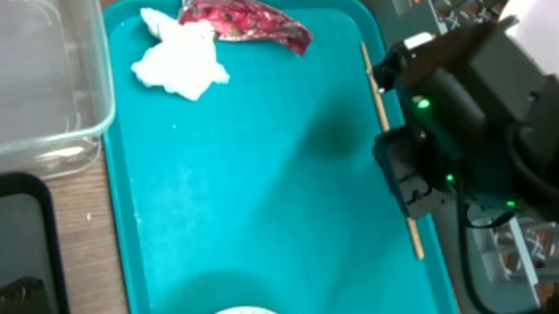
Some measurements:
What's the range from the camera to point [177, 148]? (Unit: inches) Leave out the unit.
18.9
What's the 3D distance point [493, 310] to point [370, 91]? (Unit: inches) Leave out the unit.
10.0
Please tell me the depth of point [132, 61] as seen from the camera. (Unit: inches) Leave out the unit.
19.0
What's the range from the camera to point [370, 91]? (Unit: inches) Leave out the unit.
22.1
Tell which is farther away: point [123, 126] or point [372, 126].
point [372, 126]
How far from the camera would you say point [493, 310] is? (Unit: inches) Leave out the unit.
19.8
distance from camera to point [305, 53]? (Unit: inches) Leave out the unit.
21.5
